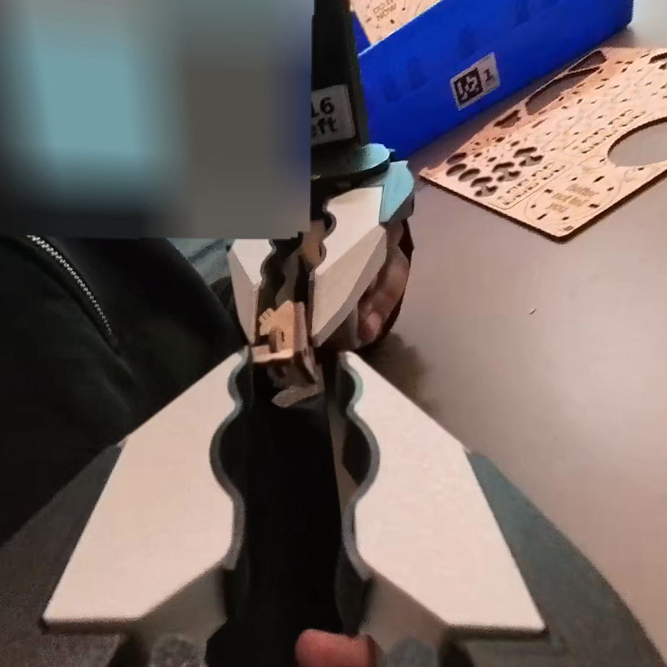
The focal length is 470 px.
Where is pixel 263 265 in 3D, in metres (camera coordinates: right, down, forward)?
(-0.029, -0.025, 0.188)

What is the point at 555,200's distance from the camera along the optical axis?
13.38 inches

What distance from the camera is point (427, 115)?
1.593ft

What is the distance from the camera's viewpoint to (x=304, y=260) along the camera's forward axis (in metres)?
0.233

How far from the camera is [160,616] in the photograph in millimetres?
57

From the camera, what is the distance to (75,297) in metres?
0.258

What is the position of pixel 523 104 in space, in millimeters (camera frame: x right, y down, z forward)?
(160, -193, 457)

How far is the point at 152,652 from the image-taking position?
2.22 inches

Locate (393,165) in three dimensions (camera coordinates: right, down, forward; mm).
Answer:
(27, -82, 254)

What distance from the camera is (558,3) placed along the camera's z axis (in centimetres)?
44.8

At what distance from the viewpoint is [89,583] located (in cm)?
6.0

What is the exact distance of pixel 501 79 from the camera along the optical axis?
47.9 cm
